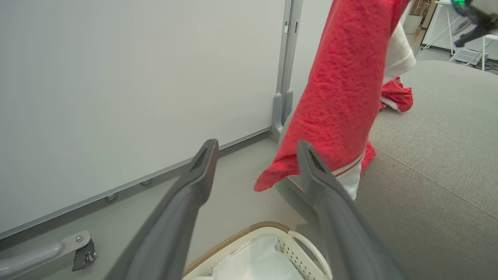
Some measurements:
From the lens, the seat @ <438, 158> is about 347 millimeters away.
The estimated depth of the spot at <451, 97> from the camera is 517 millimeters.
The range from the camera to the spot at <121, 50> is 446 millimeters.
